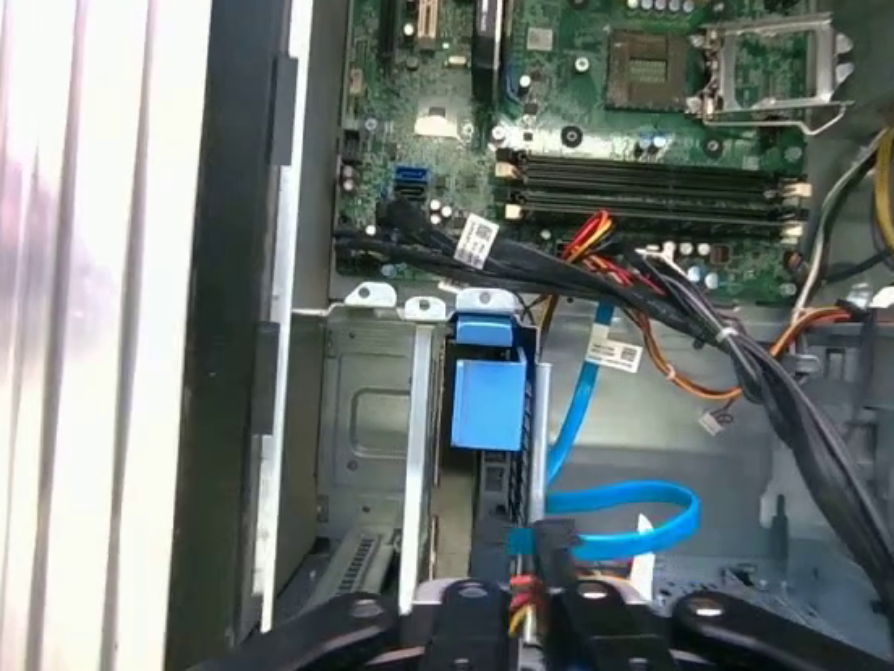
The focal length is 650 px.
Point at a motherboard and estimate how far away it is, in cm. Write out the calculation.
Position in the image: (533, 60)
Endpoints: (346, 85), (774, 104)
Span in the image = √((774 - 346)² + (104 - 85)²) = 428 px
Actual span ≈ 22.0 cm
Distance from the camera = focal length × actual span / span in the image = 650 × 22.0 / 428 = 33.4 cm
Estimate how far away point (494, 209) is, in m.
0.335
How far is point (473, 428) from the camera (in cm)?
19.2
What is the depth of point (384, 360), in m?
0.345
